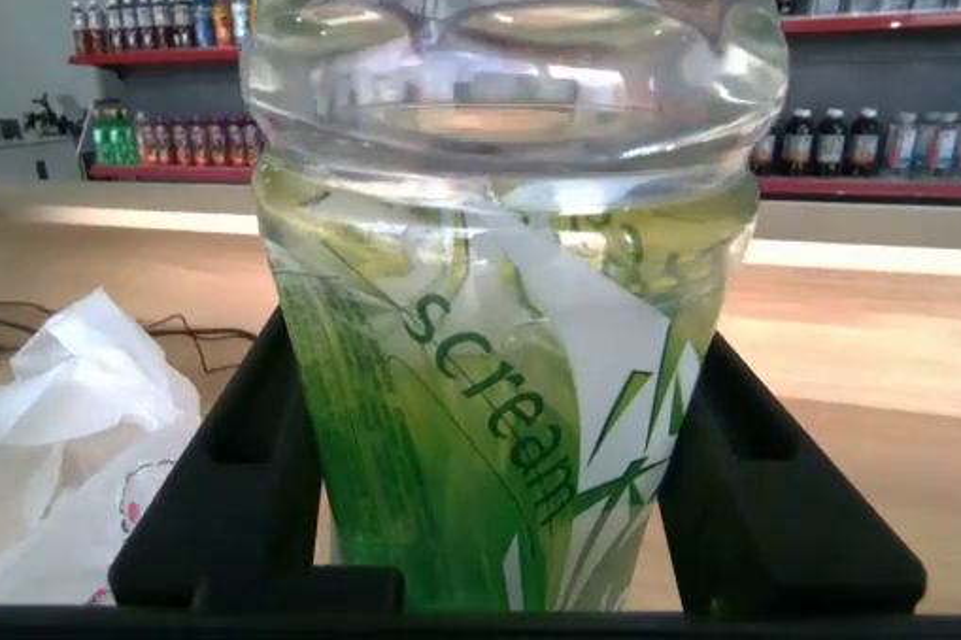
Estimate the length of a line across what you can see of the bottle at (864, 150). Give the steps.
Physical span ~ 19.8 cm
Edge pixels: (861, 177), (869, 107)
Span in pixels = sqrt((869 - 861)**2 + (177 - 107)**2) = 70 px
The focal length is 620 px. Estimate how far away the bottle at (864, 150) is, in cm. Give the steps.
Distance = focal length * physical span / span in pixels = 620 * 19.8 / 70 = 175.4 cm
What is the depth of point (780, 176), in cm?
182.7
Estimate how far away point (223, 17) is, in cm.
206.0
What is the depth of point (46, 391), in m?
0.409
